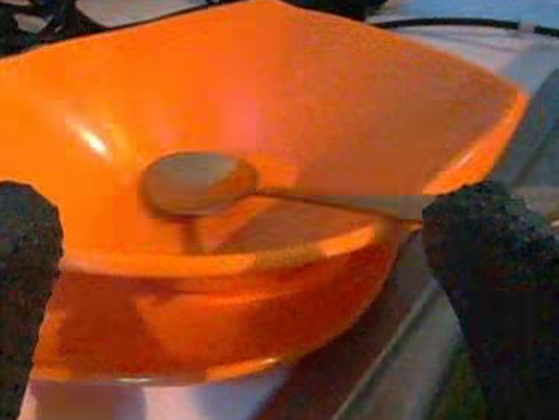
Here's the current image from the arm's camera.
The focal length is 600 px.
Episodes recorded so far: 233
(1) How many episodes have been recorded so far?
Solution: 233 episodes
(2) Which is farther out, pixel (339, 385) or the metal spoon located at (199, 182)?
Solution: The metal spoon located at (199, 182)
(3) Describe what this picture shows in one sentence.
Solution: A spoon rests in an angular orange bowl on a surface, with dark gripper fingers on both sides and black cables behind.
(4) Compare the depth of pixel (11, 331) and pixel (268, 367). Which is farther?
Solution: Pixel (268, 367)
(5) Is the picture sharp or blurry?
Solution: Blurry and grainy
